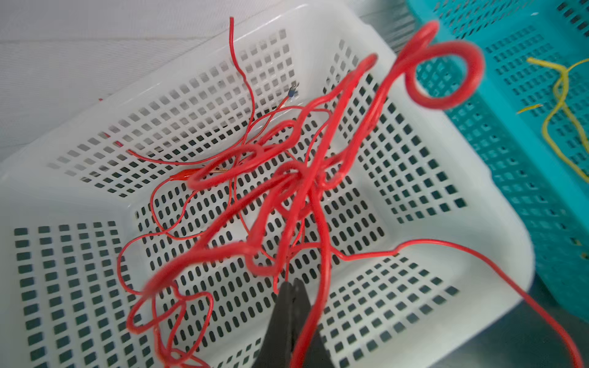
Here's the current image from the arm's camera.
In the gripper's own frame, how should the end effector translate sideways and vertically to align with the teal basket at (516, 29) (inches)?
right: 11.6 in; up: 5.0 in

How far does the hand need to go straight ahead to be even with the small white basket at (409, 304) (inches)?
1.1 in

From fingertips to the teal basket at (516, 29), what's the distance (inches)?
16.0 in

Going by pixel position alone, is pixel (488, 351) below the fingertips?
yes

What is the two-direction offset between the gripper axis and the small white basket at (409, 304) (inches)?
right: 3.3 in; down: 2.0 in

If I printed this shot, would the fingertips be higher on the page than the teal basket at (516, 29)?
no

